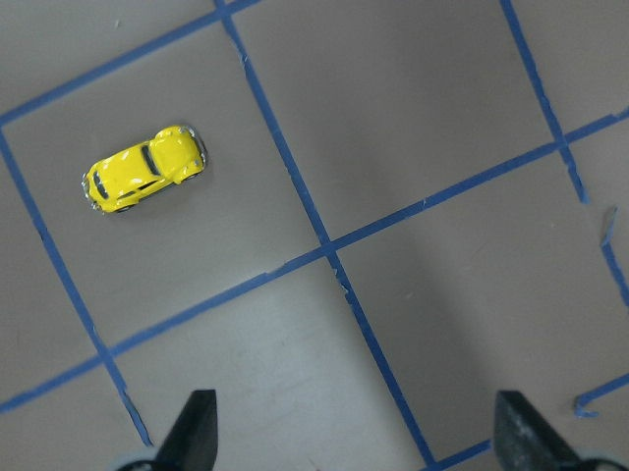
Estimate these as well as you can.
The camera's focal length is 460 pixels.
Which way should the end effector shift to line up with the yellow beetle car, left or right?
left
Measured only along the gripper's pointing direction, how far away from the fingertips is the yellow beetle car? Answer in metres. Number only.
0.247
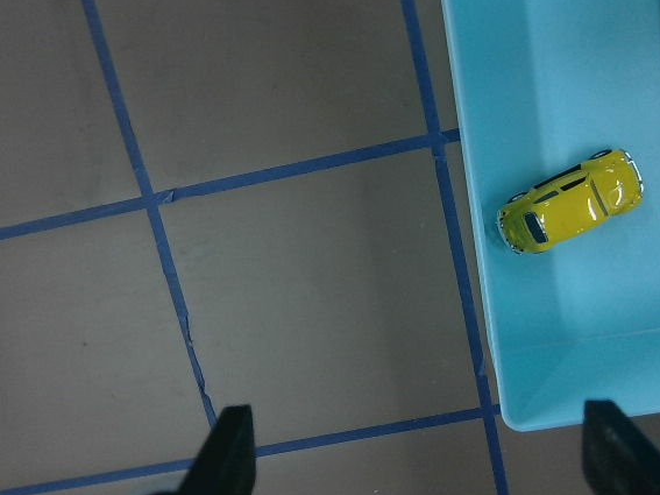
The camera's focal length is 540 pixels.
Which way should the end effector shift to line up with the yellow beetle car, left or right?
right
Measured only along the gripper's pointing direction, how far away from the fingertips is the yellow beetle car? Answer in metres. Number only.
0.246
